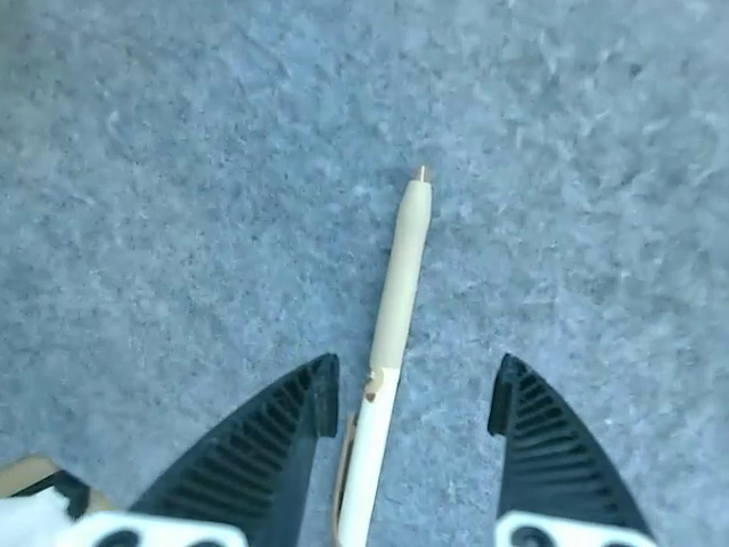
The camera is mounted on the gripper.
Operator: Less than 9 cm from the camera: is that where point (x=231, y=393) is?
[a] No
[b] Yes
Robot: [a]
Operator: Estimate the true distance between point (x=128, y=361) and point (x=52, y=466).
[a] 1.7 cm
[b] 5.3 cm
[c] 3.0 cm
Robot: [b]
Operator: How far is it from point (x=301, y=180) over to point (x=482, y=186)?
[a] 6.4 cm
[b] 3.1 cm
Robot: [a]
Operator: Next, the distance between point (x=676, y=285) and point (x=309, y=274).
[a] 5.6 cm
[b] 3.9 cm
[c] 8.2 cm
[d] 12.0 cm
Robot: [d]
Operator: What's the range from the camera to point (x=676, y=285)?
[a] 8.2 cm
[b] 32.4 cm
[c] 16.3 cm
Robot: [c]
